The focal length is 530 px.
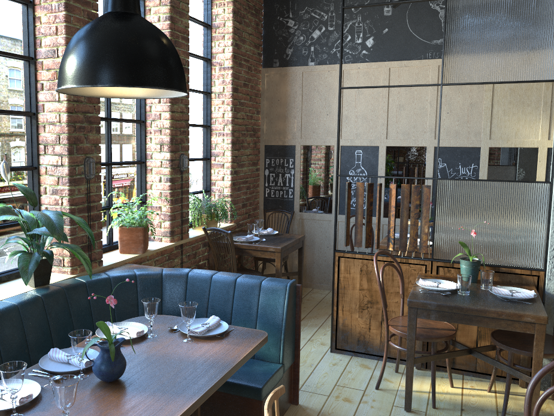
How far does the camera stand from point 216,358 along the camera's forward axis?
247cm

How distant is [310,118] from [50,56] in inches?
131

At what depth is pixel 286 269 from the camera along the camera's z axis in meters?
5.97

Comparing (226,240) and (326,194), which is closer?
(226,240)

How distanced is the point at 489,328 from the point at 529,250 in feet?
2.04

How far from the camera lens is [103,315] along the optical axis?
319 centimetres

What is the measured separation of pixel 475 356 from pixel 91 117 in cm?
294

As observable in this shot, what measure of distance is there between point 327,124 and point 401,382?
302 centimetres

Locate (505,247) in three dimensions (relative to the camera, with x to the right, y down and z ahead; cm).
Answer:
(159, 28, 382)

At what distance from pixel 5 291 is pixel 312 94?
4001 mm

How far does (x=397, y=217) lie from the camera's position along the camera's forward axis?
576cm

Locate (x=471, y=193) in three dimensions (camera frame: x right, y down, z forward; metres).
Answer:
(1.37, -0.10, 3.85)

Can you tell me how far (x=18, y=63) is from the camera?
3.12m

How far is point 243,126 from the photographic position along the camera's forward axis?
570 centimetres

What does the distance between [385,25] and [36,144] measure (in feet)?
12.6

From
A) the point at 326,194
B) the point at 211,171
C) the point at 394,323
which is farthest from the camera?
the point at 326,194

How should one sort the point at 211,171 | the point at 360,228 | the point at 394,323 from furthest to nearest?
the point at 211,171 > the point at 360,228 > the point at 394,323

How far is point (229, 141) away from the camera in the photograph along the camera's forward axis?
5.46 meters

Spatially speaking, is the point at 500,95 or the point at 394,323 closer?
the point at 394,323

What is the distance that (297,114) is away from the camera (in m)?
6.00

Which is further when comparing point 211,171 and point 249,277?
point 211,171

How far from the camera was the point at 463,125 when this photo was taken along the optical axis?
5.44 meters

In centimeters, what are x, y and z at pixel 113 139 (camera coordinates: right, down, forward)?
(-128, -54, 405)
